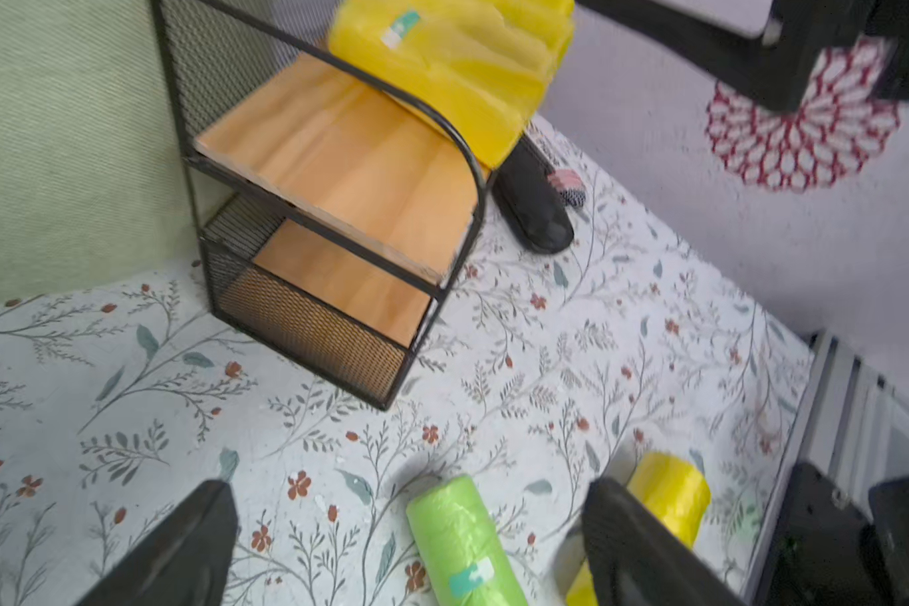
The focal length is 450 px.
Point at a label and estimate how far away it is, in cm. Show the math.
Location: (479, 573)
Opposite edges: (451, 590), (493, 565)
Apparent size = sqrt((493 - 451)**2 + (590 - 565)**2) = 49 px
Actual size ~ 2.8 cm
Distance from the camera = focal length * actual size / apparent size = 450 * 2.8 / 49 = 25.7 cm
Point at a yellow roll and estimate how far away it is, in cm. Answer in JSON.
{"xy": [670, 487], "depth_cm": 33.8}
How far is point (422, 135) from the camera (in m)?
0.286
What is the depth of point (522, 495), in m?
0.349
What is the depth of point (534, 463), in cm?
36.6
